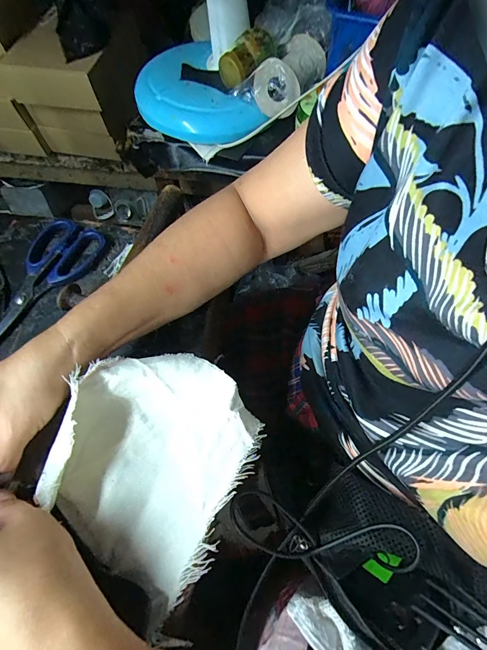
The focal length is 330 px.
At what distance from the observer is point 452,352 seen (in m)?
0.196

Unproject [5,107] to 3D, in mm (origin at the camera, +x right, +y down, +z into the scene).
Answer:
(-571, -521, 784)

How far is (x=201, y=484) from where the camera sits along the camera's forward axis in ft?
0.750

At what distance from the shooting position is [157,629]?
0.618 feet

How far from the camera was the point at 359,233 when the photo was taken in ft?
0.794

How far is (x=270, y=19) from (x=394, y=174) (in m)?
0.645

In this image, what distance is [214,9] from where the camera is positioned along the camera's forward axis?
1.766 ft

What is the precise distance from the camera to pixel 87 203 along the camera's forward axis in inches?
45.42

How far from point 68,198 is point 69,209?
50 mm

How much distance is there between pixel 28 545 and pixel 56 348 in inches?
4.66

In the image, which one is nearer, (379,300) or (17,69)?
(379,300)

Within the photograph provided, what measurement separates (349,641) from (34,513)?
0.269m

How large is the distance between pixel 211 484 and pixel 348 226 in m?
0.213

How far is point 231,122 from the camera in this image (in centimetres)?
59.2

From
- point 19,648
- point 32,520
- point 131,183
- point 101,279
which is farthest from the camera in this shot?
point 131,183

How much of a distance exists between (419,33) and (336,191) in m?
0.096

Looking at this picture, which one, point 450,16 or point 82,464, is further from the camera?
point 82,464

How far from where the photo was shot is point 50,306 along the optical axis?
35.7 cm

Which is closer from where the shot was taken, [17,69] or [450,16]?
[450,16]

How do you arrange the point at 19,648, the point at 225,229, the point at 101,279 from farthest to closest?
the point at 101,279 → the point at 225,229 → the point at 19,648

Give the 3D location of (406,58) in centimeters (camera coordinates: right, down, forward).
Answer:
(8.3, -13.6, 16.7)

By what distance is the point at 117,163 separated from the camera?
90.6cm

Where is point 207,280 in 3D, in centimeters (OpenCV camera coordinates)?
(-3.3, -4.1, 30.1)
